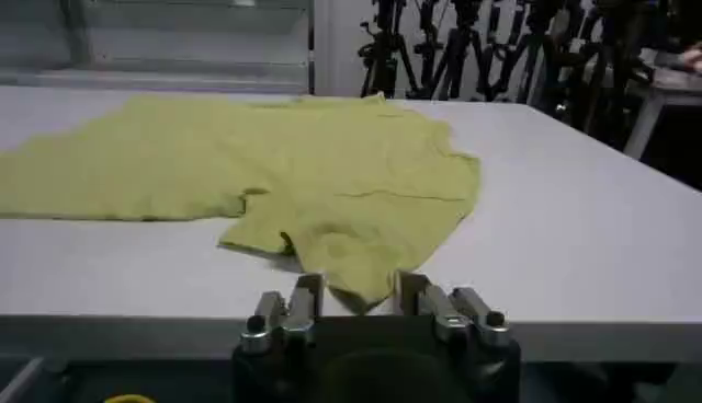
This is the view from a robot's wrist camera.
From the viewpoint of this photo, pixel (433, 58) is 1.28 m away.
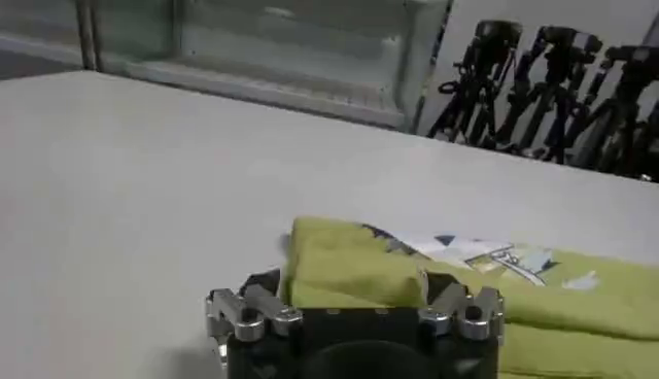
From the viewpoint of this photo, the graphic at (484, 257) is 0.29 m away.
